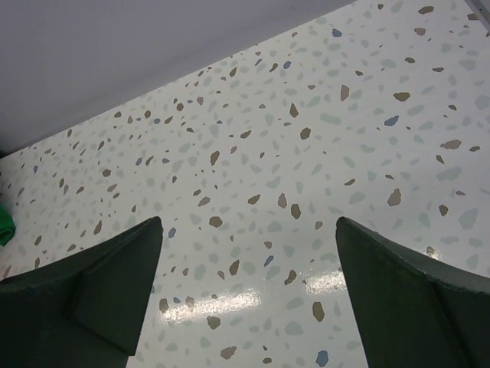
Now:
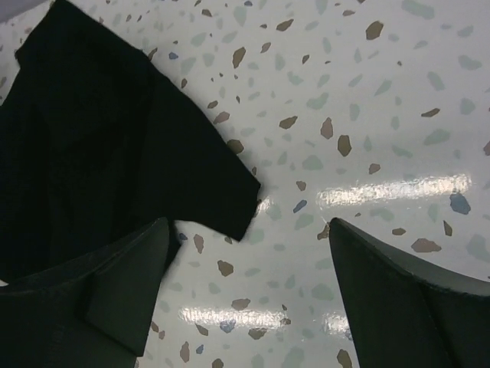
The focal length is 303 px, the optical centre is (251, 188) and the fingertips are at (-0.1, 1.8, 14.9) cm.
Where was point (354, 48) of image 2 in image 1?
[294, 145]
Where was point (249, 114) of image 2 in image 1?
[224, 196]
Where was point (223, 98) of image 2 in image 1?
[204, 187]
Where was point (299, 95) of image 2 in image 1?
[260, 179]
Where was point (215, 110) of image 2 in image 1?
[199, 196]
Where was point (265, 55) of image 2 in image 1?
[233, 155]
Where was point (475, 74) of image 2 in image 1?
[373, 155]
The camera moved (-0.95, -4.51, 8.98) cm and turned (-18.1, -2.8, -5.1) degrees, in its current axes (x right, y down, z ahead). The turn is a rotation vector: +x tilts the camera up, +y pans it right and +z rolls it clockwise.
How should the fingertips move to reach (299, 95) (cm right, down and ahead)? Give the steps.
Same point in image 1: (260, 179)
Lens distortion: small
With the camera's turn undone = (260, 179) rotated by (18.1, 2.8, 5.1) degrees = (281, 80)
Disparity in x = 281 - 299 = -18 px
Pixels from centre = 281 - 251 = 30 px
Depth = (focal length * move right - pixels from centre * move ahead) / disparity = (303 * (-0.95) - 30 * 8.98) / (-18) = (-287.85 - 269.4) / (-18) = -557.25 / (-18) = 31.0 cm
Right of the camera ~ 5.0 cm
Down from the camera ~ -9.6 cm
Offset = (right, down, depth) - fingertips = (5.0, -9.6, 31.0) - (-0.1, 1.8, 14.9) = (5.1, -11.4, 16.1) cm
Would closing now pinch that exact spot? no
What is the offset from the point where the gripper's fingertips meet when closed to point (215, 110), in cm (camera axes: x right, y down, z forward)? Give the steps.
Same point in image 1: (199, 196)
Lens distortion: small
With the camera's turn undone = (199, 196) rotated by (18.1, 2.8, 5.1) degrees = (216, 94)
Disparity in y = 94 - 110 = -16 px
Pixels from centre = 94 - 188 = -94 px
Depth = (focal length * move down - pixels from centre * move ahead) / disparity = (303 * (-4.51) - (-94) * 8.98) / (-16) = (-1366.53 - (-844.12)) / (-16) = -522.41 / (-16) = 32.7 cm
Right of the camera = (x - centre x) * depth / focal length = (215 - 251) * 32.7 / 303 = -3.9 cm
Down from the camera = (y - centre y) * depth / focal length = (110 - 188) * 32.7 / 303 = -8.4 cm
Offset = (right, down, depth) - fingertips = (-3.9, -8.4, 32.7) - (-0.1, 1.8, 14.9) = (-3.8, -10.2, 17.8) cm
Would closing now pinch that exact spot? no
